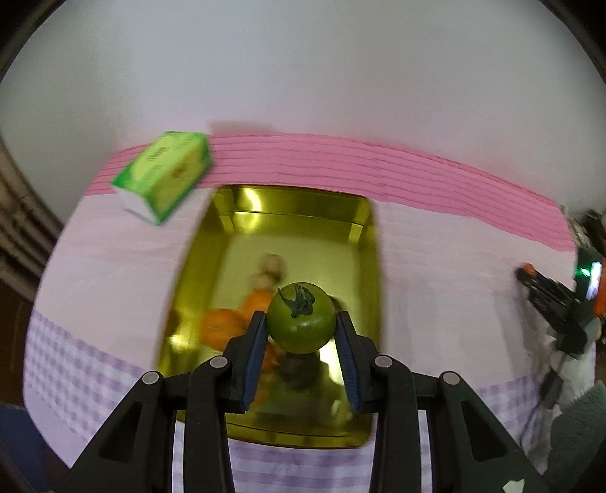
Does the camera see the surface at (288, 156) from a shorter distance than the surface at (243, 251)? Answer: nope
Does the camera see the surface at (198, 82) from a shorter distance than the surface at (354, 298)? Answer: nope
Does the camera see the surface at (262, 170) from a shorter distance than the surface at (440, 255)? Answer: nope
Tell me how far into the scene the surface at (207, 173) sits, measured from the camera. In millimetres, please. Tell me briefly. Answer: That's 327 mm.
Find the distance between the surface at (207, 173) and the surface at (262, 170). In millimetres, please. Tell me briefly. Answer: That's roughly 87 mm.
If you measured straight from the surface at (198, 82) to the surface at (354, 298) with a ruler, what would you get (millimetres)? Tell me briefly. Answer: That's roughly 411 mm.
